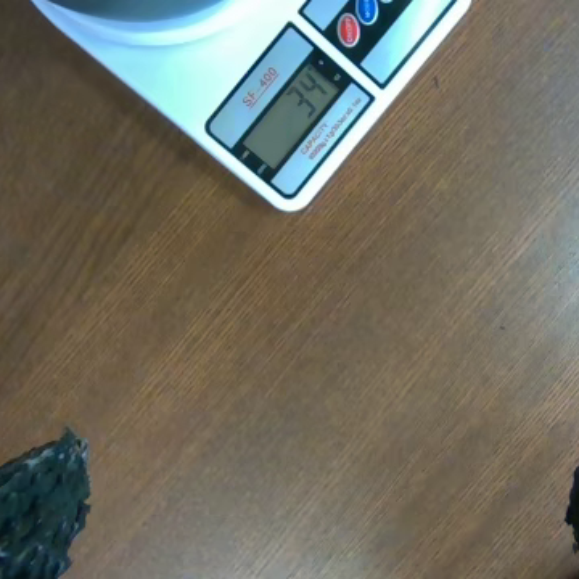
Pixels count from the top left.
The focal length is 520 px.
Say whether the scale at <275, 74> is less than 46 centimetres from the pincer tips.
yes

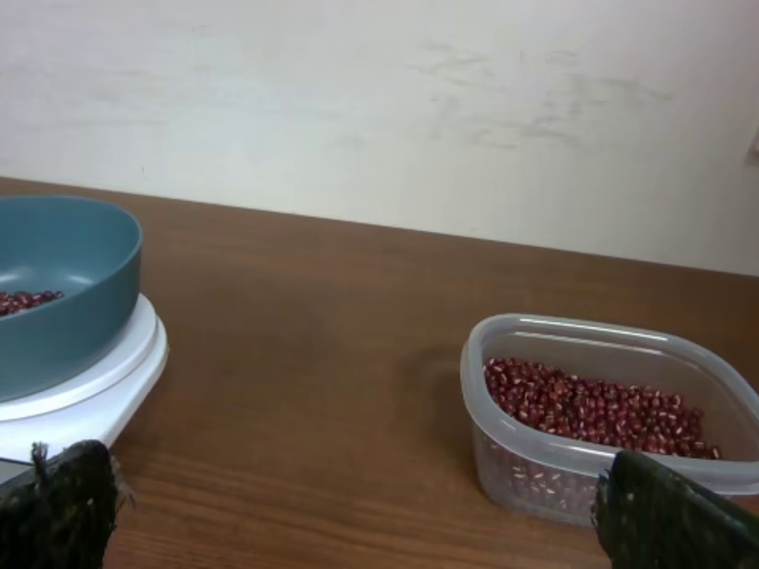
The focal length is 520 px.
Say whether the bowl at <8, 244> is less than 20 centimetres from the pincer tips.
no

